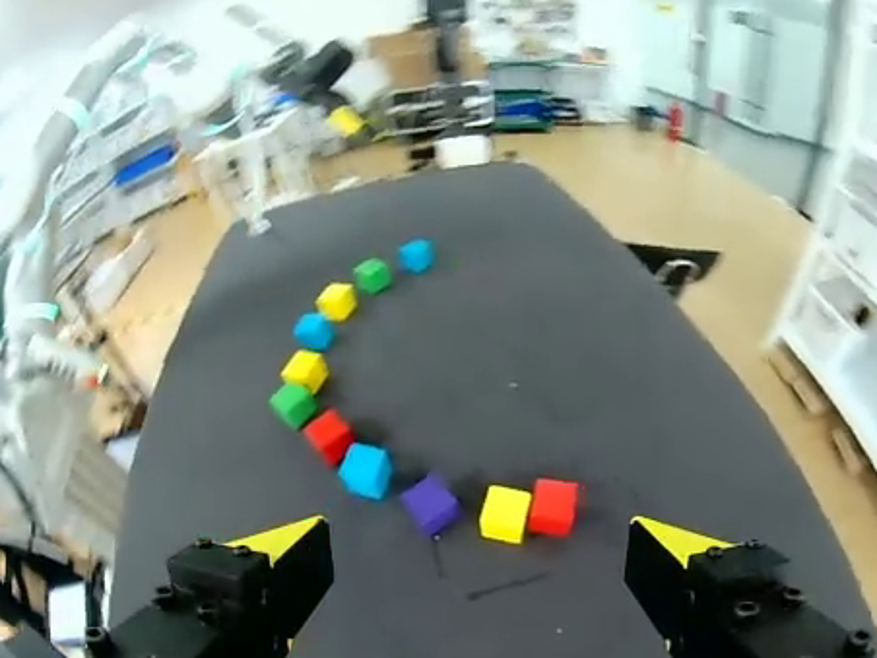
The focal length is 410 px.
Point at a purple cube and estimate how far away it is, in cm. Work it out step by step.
Location: (431, 501)
Opposite edges: (418, 484), (446, 526)
Size in the image = √((446 - 418)² + (526 - 484)²) = 50 px
Real size ≈ 3.7 cm
Distance from the camera = focal length · real size / size in the image = 410 · 3.7 / 50 = 30.3 cm
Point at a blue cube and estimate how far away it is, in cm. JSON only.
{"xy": [367, 462], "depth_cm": 30.3}
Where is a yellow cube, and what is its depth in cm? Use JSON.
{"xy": [505, 511], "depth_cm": 27.5}
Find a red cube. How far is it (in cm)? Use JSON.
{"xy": [552, 511], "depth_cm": 27.4}
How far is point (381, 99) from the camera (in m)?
2.95
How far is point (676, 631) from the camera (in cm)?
7.2
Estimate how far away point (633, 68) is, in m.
3.52
